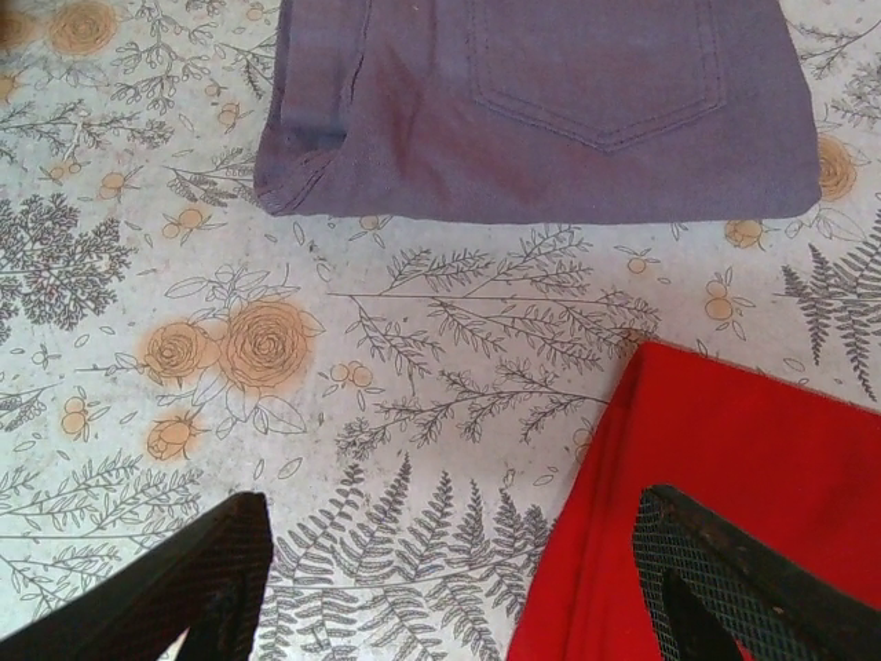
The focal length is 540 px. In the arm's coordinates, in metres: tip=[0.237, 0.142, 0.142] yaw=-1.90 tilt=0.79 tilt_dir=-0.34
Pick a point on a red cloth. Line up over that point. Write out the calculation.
Red cloth: at (728, 482)
Going straight down, the gripper lands at: (449, 516)
Offset right in the picture: about 0.112 m
Offset up in the picture: about 0.011 m
Picture right, in the arm's axes = (cos(yaw), sin(yaw)) = (cos(-1.90), sin(-1.90)) = (-0.323, -0.946)
Picture up, in the arm's axes = (-sin(yaw), cos(yaw)) = (0.946, -0.323)
Move = offset right * picture right + offset up * picture up = 0.112 * (-0.323, -0.946) + 0.011 * (0.946, -0.323) = (-0.026, -0.110) m
Goal = tip + move = (0.237, 0.142) + (-0.026, -0.110) = (0.211, 0.032) m
Length of the move = sqrt((-0.026)^2 + (-0.110)^2) = 0.113 m
Lined up to begin with (within 0.02 m)? 0.113 >= 0.02, so no
